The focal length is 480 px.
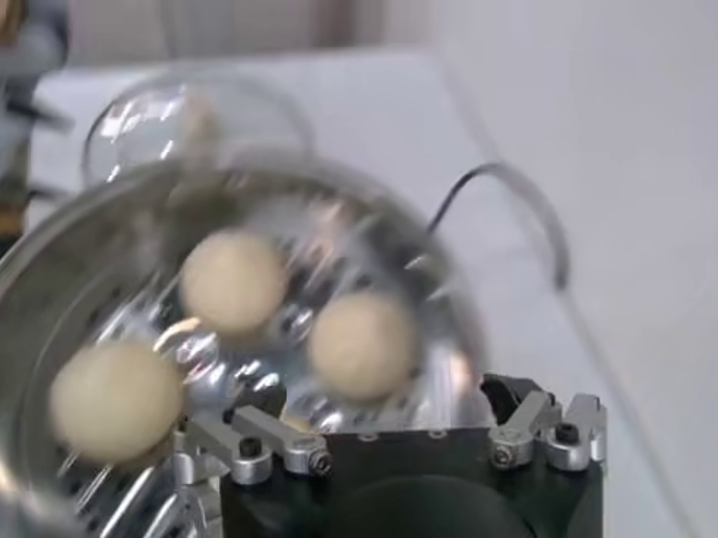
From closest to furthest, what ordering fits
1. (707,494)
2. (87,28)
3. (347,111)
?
(707,494), (347,111), (87,28)

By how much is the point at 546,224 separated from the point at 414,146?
200 millimetres

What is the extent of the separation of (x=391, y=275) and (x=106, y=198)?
0.202 meters

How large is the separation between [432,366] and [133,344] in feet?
0.625

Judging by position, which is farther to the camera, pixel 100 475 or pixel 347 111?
pixel 347 111

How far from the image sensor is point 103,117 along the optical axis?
1.988 feet

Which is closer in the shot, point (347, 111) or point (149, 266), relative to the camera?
point (149, 266)

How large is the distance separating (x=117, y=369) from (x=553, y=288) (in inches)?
18.26

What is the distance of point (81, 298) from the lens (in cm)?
33.8

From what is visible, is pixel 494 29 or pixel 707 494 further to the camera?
pixel 494 29

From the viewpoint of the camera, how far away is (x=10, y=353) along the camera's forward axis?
0.958ft

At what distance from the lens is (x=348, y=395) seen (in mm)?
308

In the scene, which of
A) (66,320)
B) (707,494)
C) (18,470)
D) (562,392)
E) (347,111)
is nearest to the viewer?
(18,470)

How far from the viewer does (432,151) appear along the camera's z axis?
64.6cm

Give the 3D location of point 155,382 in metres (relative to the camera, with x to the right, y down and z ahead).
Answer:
(-0.122, 0.068, 0.287)

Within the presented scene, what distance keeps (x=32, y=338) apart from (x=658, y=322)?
50.8cm

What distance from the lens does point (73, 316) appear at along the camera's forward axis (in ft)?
1.094

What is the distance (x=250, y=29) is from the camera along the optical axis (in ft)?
3.030

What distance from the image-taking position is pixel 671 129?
392mm

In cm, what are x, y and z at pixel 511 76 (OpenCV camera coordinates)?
(18.5, -23.3, 58.7)

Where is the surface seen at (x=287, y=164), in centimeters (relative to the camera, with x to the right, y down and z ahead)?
(-5.2, -7.5, 35.0)

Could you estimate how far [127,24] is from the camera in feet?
2.877
